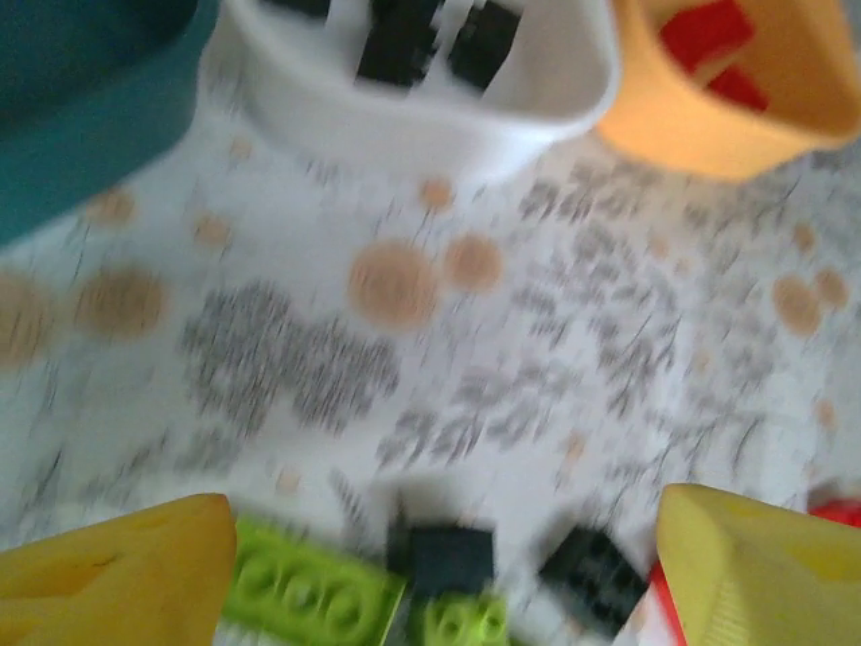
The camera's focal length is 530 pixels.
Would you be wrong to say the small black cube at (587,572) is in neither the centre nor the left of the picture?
no

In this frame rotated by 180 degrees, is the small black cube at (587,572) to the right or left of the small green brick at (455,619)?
left

